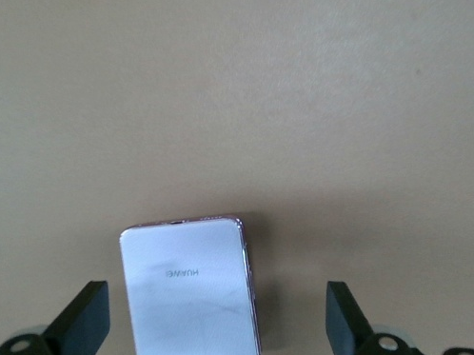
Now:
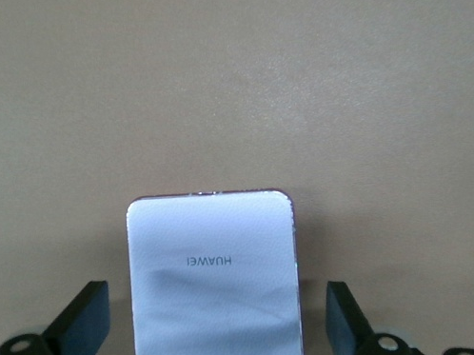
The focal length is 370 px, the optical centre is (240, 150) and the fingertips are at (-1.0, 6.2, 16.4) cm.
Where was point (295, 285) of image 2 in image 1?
[247, 289]
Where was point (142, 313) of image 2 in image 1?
[136, 313]
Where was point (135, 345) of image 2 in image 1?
[134, 335]
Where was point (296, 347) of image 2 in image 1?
[250, 333]
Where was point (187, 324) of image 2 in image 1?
[170, 319]
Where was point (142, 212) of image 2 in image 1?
[131, 238]
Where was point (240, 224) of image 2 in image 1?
[203, 245]
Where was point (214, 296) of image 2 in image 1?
[188, 298]
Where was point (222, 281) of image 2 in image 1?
[193, 287]
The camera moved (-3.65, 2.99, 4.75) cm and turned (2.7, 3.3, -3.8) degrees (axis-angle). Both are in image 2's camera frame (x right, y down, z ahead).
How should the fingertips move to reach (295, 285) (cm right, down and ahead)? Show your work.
In image 1: (247, 289)
Lens distortion: small
With the camera's turn undone = (247, 289) rotated by (-2.7, -3.3, 3.8) degrees = (216, 309)
Parallax in x = 216 - 295 = -79 px
Pixels from centre = 216 - 240 = -24 px
Depth = (focal length * move right - pixels from centre * move ahead) / parallax = (370 * (-3.65) - (-24) * 4.75) / (-79) = (-1350.5 - (-114)) / (-79) = -1236.5 / (-79) = 15.7 cm
Right of the camera = (x - centre x) * depth / focal length = (295 - 240) * 15.7 / 370 = 2.3 cm
Down from the camera = (y - centre y) * depth / focal length = (285 - 150) * 15.7 / 370 = 5.7 cm
From the fingertips = (right, down, depth) - fingertips = (2.3, 5.7, 15.7) - (-1.0, 6.2, 16.4) = (3.3, -0.5, -0.7) cm
Would closing now pinch that exact spot? maybe
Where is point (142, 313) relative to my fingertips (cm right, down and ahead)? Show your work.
In image 1: (136, 313)
Lens distortion: small
With the camera's turn undone = (136, 313) rotated by (-2.7, -3.3, 3.8) degrees = (98, 329)
Parallax in x = 98 - 142 = -44 px
Pixels from centre = 98 - 240 = -142 px
Depth = (focal length * move right - pixels from centre * move ahead) / parallax = (370 * (-3.65) - (-142) * 4.75) / (-44) = (-1350.5 - (-674.5)) / (-44) = -676 / (-44) = 15.4 cm
Right of the camera = (x - centre x) * depth / focal length = (142 - 240) * 15.4 / 370 = -4.1 cm
Down from the camera = (y - centre y) * depth / focal length = (313 - 150) * 15.4 / 370 = 6.8 cm
From the fingertips = (right, down, depth) - fingertips = (-4.1, 6.8, 15.4) - (-1.0, 6.2, 16.4) = (-3.1, 0.6, -1.0) cm
Would closing now pinch that exact spot? maybe
